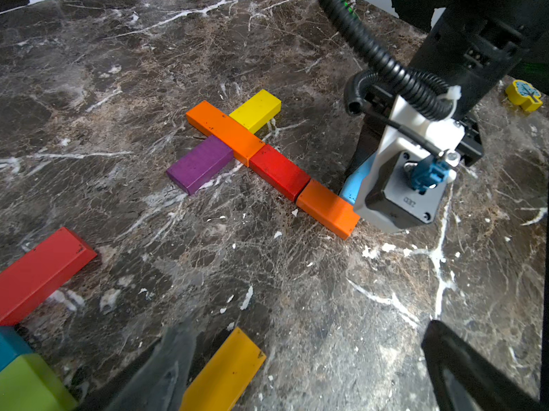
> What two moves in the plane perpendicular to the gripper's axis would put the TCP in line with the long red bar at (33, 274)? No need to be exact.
191 millimeters left / 32 millimeters down.
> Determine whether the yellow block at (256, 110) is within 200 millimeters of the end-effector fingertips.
No.
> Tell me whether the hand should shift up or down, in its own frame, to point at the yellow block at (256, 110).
Up.
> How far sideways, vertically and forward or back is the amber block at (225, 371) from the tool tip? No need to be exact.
53 millimeters left / 82 millimeters down / 30 millimeters forward.
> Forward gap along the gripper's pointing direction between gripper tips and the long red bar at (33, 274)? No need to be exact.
63 millimeters.
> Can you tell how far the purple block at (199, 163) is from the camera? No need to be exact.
230 millimeters.
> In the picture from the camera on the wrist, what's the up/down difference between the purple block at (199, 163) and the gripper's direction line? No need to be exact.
12 millimeters up.
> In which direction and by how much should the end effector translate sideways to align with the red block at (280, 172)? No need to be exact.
25 millimeters left.
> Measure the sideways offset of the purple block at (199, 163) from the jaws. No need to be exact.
102 millimeters left.
